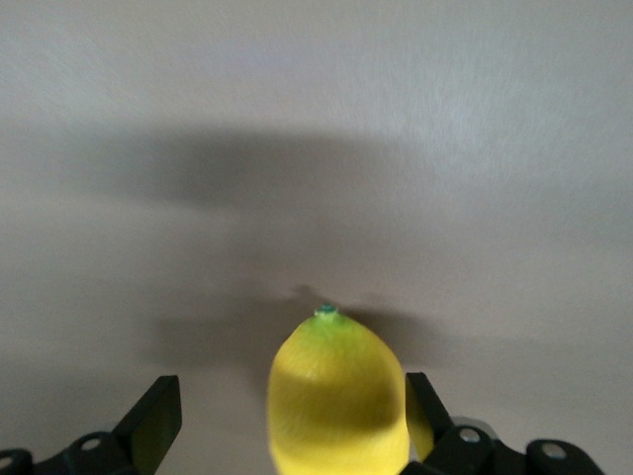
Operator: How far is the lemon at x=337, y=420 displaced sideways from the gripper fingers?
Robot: Right: 17 mm
